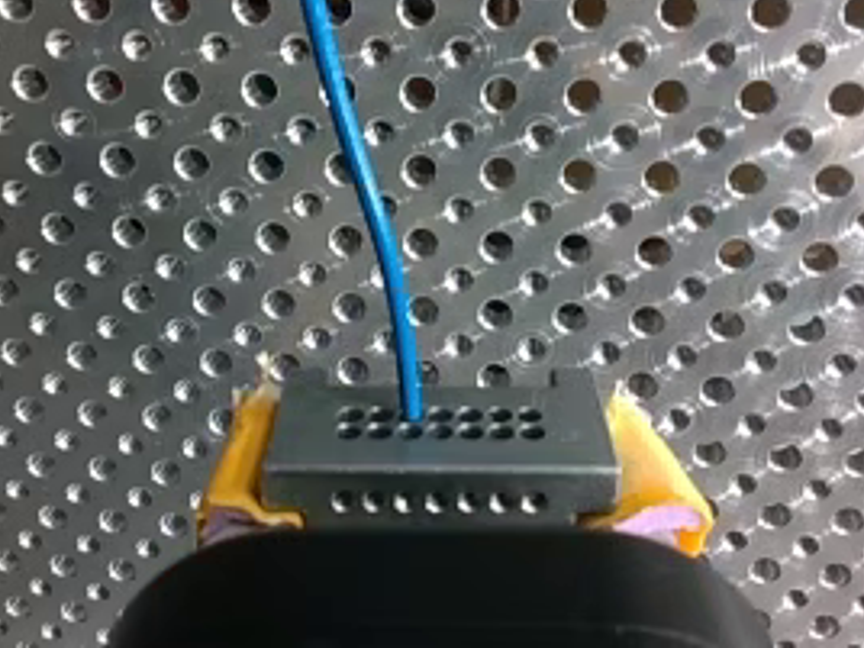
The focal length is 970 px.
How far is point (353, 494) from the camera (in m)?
0.111
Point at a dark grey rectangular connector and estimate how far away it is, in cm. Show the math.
Position in the image: (504, 462)
Endpoints: (269, 449), (610, 449)
Size in pixels = 610 - 269 = 341 px
Real size ≈ 3.9 cm
Depth = focal length * real size / size in pixels = 970 * 3.9 / 341 = 11.1 cm
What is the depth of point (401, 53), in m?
0.235
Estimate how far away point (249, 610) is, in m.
0.077
